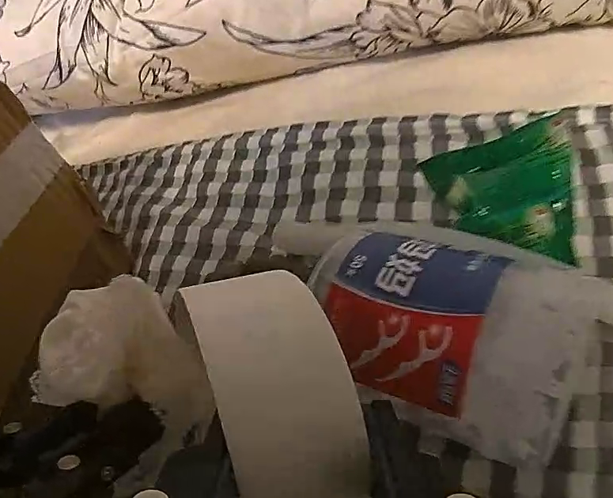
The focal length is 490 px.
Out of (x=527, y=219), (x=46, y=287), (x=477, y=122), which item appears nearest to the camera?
(x=527, y=219)

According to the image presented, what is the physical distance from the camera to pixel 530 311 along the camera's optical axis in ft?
0.40

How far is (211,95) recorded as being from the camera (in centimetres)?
39.0

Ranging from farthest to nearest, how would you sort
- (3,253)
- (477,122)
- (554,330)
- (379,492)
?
1. (477,122)
2. (3,253)
3. (554,330)
4. (379,492)

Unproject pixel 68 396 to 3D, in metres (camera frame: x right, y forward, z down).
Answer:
(-0.074, 0.134, 0.045)

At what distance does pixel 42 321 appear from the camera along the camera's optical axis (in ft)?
0.71

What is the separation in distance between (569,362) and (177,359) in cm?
12.0

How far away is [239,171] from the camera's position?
305 mm

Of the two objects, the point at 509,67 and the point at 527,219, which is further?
the point at 509,67

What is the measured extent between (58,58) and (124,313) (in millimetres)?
337

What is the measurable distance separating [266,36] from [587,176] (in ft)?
0.77

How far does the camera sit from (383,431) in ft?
0.33

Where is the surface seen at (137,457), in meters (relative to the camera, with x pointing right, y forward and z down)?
(-0.052, 0.133, 0.063)

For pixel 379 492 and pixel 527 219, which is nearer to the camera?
pixel 379 492

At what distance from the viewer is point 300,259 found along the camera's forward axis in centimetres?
23.8

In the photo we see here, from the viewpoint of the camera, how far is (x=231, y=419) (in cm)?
9.5

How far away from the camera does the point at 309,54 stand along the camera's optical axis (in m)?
0.33

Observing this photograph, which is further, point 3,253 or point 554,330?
point 3,253

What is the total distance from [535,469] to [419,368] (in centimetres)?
6.0

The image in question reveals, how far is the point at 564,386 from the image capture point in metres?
0.11

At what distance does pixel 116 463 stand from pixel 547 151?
19.3 cm

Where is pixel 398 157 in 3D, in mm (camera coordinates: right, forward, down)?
(49, 257, -49)

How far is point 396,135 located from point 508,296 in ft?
0.52
